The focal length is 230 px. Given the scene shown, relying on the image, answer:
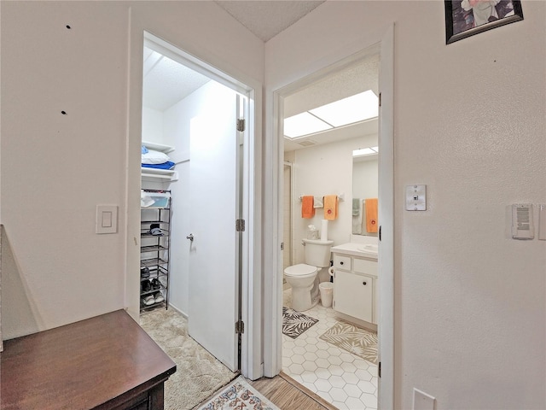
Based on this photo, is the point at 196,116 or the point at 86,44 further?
the point at 196,116

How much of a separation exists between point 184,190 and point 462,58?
245 cm

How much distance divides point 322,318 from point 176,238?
6.28 feet

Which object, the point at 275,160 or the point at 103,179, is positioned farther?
the point at 275,160

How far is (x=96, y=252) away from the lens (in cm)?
96

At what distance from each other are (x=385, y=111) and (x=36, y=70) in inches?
57.0

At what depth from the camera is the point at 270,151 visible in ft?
5.44

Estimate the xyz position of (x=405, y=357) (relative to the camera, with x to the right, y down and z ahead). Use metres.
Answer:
(0.62, 0.71, 1.09)

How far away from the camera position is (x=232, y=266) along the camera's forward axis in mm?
1688

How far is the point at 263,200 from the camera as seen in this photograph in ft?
5.52

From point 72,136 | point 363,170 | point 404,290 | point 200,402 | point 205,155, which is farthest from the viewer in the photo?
point 363,170

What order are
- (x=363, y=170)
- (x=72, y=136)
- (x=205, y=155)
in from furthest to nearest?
(x=363, y=170) → (x=205, y=155) → (x=72, y=136)

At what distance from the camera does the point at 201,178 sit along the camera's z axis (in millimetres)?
2033

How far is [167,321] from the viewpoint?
2.42m

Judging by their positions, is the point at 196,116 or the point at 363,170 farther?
the point at 363,170

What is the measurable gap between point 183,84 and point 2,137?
1.81 meters

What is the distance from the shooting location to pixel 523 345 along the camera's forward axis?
845mm

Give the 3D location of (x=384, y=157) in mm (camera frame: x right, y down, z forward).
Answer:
(550, -234, 1145)

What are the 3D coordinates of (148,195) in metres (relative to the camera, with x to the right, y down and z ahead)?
(-1.37, -0.11, 2.53)

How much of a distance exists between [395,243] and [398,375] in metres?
0.62

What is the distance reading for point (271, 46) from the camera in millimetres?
1706

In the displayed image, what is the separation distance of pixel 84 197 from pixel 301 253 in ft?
10.3

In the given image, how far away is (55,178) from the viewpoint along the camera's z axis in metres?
0.87
